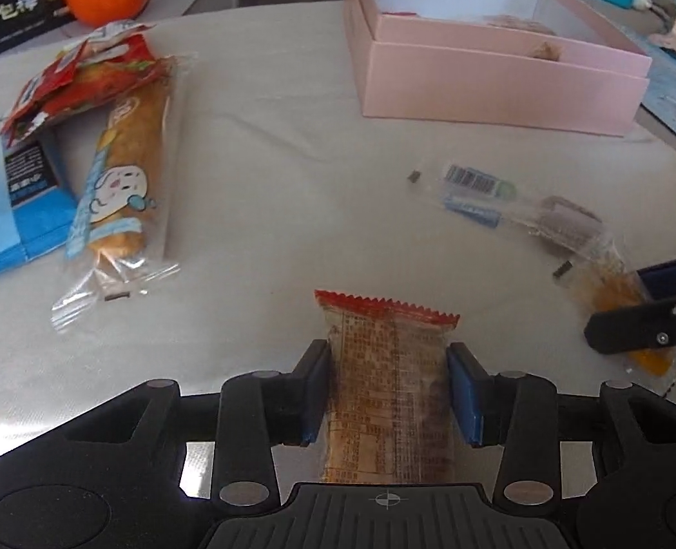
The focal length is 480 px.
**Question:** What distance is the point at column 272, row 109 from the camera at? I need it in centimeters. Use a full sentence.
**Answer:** The distance between the lens and the point at column 272, row 109 is 27.8 centimeters.

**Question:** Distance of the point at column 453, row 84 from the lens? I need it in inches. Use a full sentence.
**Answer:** The distance between the lens and the point at column 453, row 84 is 10.4 inches.

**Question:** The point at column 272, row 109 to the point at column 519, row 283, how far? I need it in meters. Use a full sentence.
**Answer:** distance from the point at column 272, row 109 to the point at column 519, row 283 is roughly 0.176 meters

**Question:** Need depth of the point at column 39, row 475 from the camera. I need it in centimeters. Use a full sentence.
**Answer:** The distance from the camera to the point at column 39, row 475 is 6.2 centimeters.

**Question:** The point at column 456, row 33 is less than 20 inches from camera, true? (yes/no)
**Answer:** yes

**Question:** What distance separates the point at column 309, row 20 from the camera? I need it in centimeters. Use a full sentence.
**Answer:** Along the camera's viewing axis, the point at column 309, row 20 is 37.9 centimeters out.

